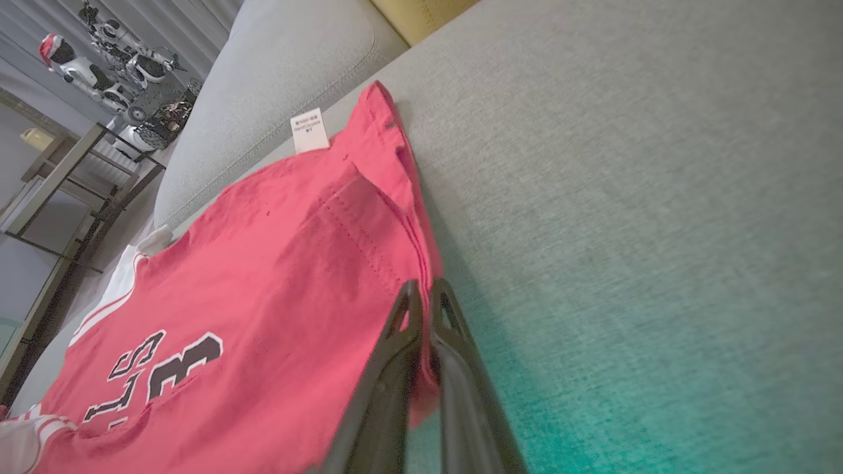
Input: How far should the jaws open to grab the white sewn-in tag? Round it.
Output: 0.03 m
Input: How much distance separates the camera from the white sewn-in tag? Round it.
Output: 0.25 m
